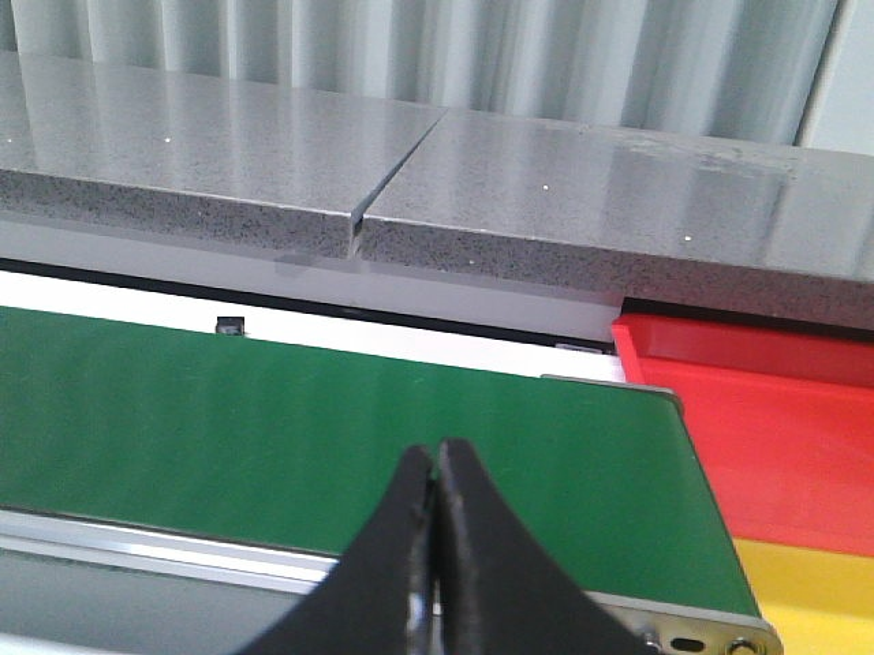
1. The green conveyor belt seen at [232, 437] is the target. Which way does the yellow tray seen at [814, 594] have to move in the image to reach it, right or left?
left
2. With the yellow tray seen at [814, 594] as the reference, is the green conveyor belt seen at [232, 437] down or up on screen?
up
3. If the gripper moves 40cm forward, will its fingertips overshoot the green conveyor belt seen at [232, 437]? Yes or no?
yes
